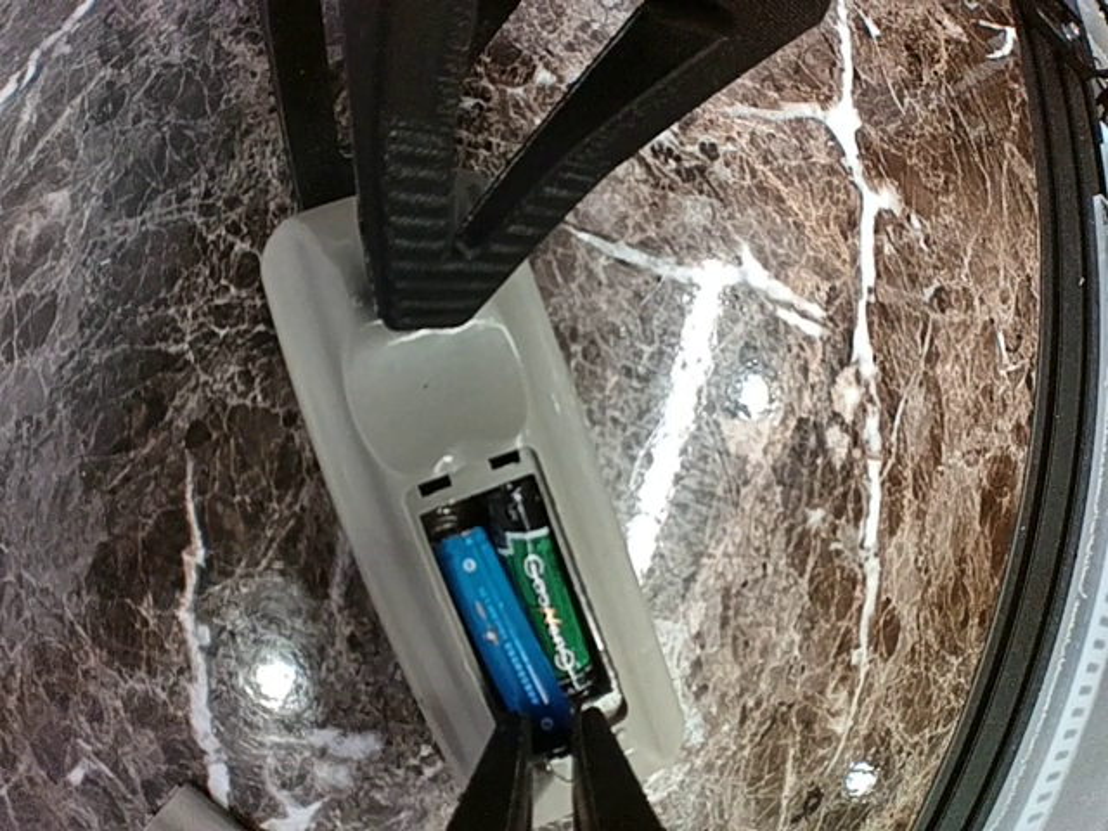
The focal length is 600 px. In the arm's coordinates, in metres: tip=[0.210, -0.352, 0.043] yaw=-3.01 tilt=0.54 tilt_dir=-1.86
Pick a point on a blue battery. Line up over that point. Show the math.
Blue battery: pixel (490, 610)
Spot straight below the gripper: (549, 725)
Offset right in the picture ≈ -0.009 m
Offset up in the picture ≈ 0.021 m
Picture right, in the arm's axes = (cos(yaw), sin(yaw)) = (cos(-3.01), sin(-3.01)) = (-0.991, -0.131)
Picture up, in the arm's axes = (-sin(yaw), cos(yaw)) = (0.131, -0.991)
Move = offset right * picture right + offset up * picture up = -0.009 * (-0.991, -0.131) + 0.021 * (0.131, -0.991) = (0.012, -0.020) m
New position = tip + move = (0.210, -0.352) + (0.012, -0.020) = (0.222, -0.372) m
Length of the move = sqrt(0.012^2 + (-0.020)^2) = 0.023 m
Already lined up (within 0.02 m)? 0.023 >= 0.02, so no
